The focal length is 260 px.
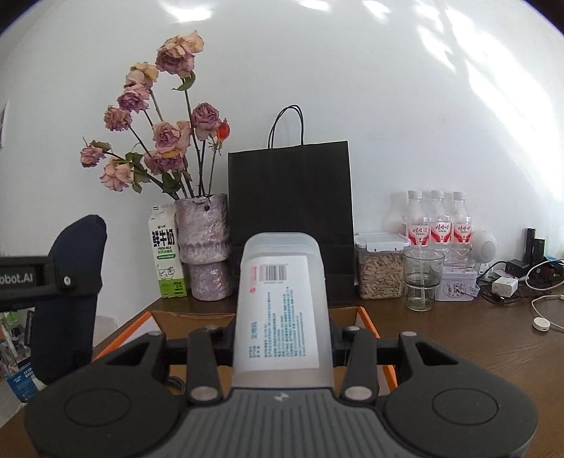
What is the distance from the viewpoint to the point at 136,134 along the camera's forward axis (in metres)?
0.64

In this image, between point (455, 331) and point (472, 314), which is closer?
point (455, 331)

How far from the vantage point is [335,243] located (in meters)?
0.51

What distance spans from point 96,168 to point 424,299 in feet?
3.35

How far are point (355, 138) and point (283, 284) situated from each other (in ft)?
1.84

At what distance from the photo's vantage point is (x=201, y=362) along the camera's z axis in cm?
7.0

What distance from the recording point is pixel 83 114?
65.1cm

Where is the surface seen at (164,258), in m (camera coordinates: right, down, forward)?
(-0.294, 0.009, 0.606)

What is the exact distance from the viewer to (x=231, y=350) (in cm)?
9.1

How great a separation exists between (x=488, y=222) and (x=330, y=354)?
710mm

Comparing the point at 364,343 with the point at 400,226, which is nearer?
the point at 364,343

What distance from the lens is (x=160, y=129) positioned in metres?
0.41

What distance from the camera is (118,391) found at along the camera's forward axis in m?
0.05

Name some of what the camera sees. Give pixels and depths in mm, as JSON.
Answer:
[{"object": "frosted plastic labelled bottle", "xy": [282, 302], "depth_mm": 99}, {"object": "orange-edged cardboard box", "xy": [366, 317], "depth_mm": 318}]

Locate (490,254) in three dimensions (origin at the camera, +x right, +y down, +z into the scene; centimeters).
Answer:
(51.2, 0.1, 49.5)

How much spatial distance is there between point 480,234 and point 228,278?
0.64 meters

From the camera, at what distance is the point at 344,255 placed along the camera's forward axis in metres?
0.51

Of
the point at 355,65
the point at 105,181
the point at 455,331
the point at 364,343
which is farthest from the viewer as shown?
the point at 355,65
